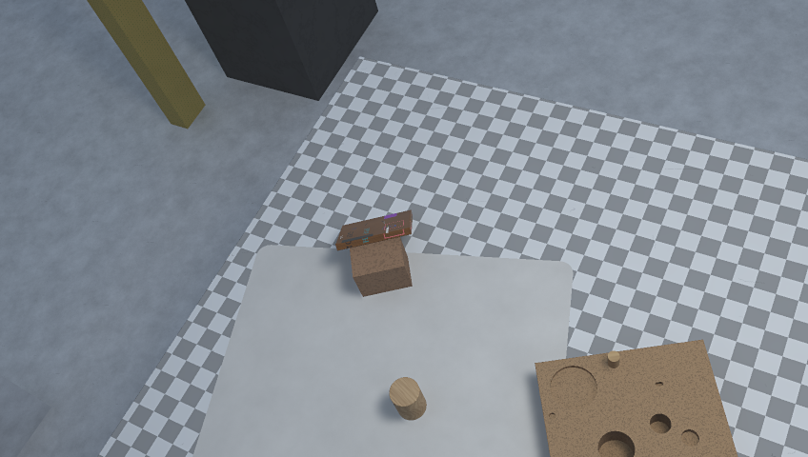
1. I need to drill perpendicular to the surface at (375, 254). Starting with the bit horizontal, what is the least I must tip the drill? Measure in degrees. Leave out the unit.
90
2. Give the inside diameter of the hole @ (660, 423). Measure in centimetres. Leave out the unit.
2.1
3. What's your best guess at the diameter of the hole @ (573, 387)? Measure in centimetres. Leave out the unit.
5.0
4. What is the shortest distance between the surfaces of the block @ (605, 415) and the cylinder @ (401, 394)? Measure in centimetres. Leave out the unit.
12.9
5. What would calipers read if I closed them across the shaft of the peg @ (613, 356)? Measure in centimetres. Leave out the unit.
1.3
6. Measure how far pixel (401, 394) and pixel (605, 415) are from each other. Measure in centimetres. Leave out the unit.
21.8
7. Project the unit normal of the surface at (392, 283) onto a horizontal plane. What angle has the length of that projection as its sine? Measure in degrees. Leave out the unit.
90
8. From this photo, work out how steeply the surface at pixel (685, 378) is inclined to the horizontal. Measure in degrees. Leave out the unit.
0
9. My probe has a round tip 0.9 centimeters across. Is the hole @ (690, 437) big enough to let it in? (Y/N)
Y
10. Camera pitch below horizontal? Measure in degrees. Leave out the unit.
55
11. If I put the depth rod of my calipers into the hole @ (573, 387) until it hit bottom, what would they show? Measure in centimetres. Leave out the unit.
0.5
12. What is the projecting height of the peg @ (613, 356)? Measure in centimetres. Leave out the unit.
1.8
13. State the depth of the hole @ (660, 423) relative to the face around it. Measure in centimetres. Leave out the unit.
2.4
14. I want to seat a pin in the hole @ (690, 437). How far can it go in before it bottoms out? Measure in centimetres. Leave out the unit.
0.7
